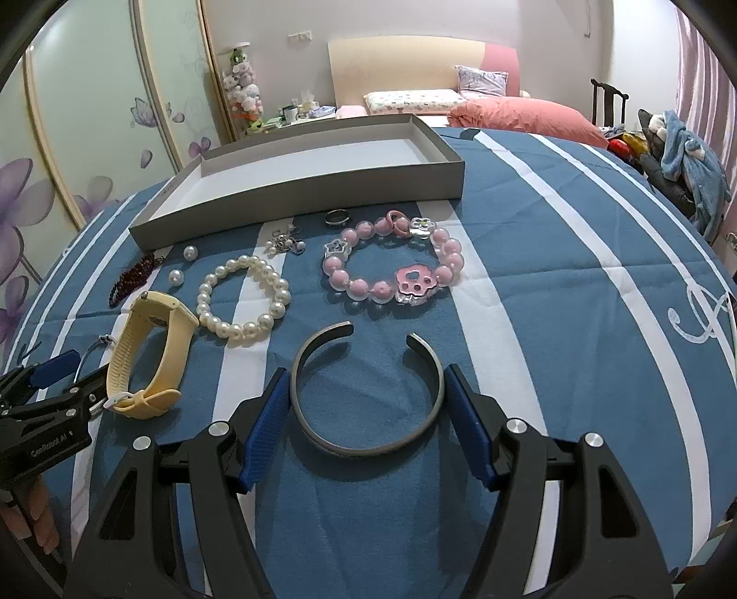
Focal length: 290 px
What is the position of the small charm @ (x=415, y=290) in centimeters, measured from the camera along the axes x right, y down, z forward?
(2.6, -0.5, 15.2)

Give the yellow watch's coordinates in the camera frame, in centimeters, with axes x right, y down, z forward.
(-12.9, 0.6, 13.7)

